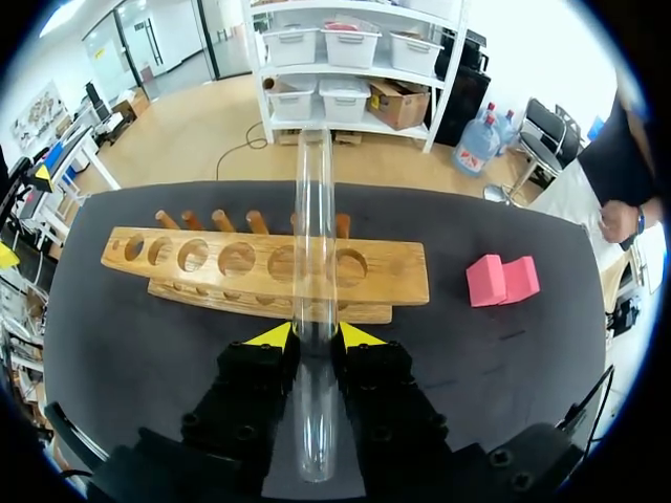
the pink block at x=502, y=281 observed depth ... 15.3 centimetres
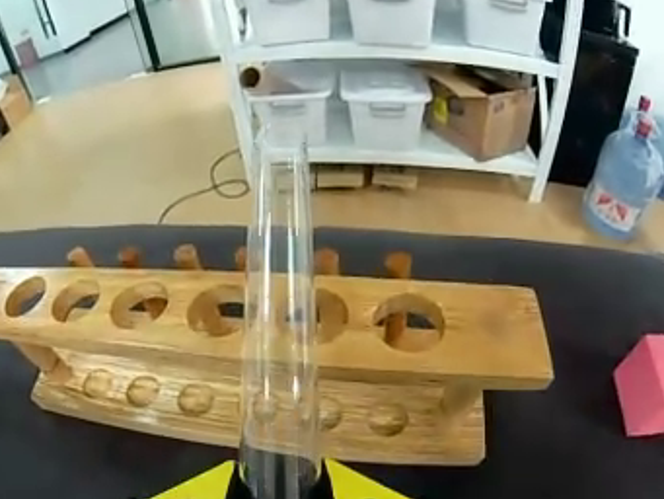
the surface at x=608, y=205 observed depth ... 133.2 centimetres
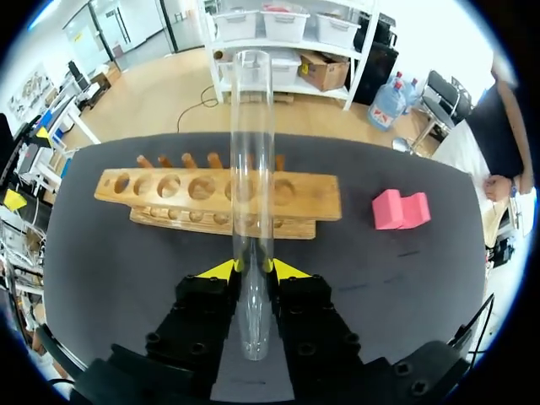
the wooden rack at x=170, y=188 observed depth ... 13.9 centimetres
